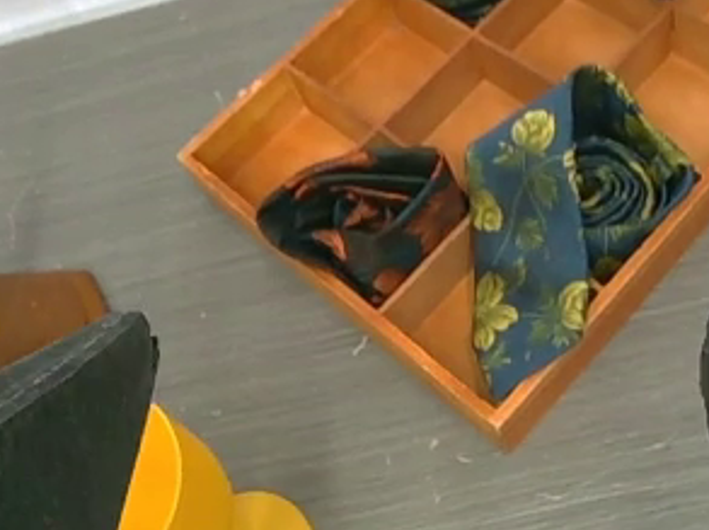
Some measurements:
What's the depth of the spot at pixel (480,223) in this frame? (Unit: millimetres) 497mm
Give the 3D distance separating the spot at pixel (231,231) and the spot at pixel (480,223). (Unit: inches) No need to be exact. 7in
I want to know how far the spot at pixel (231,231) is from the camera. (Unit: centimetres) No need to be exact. 60cm
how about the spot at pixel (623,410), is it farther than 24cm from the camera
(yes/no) yes
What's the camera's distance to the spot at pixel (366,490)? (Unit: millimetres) 504mm
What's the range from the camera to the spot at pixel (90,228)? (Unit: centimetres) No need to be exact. 63cm
